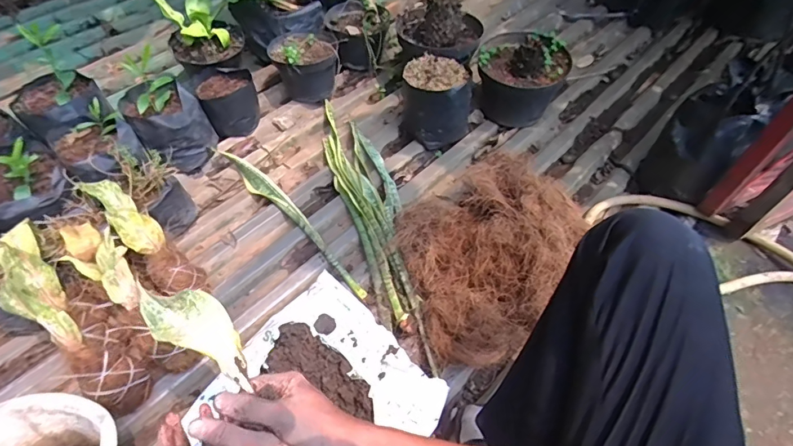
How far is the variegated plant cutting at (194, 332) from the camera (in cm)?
46.5
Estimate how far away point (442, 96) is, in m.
1.011
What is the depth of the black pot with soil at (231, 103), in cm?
109.8
